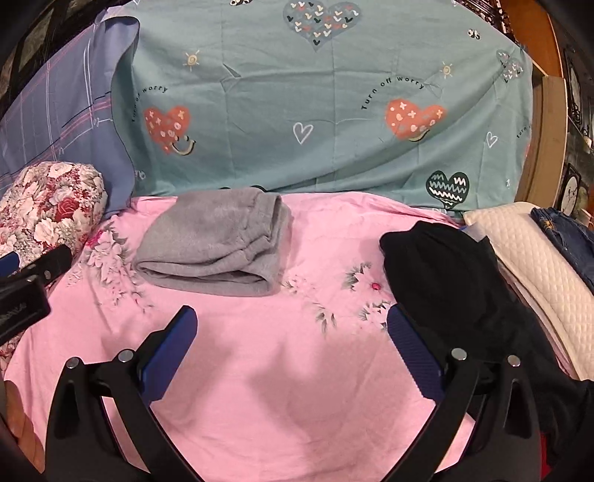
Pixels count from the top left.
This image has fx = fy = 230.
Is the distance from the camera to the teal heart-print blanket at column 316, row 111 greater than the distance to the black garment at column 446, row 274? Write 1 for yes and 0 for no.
1
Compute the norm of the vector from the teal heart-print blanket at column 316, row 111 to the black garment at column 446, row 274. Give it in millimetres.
Roughly 394 millimetres
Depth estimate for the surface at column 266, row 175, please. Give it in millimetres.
Roughly 500 millimetres
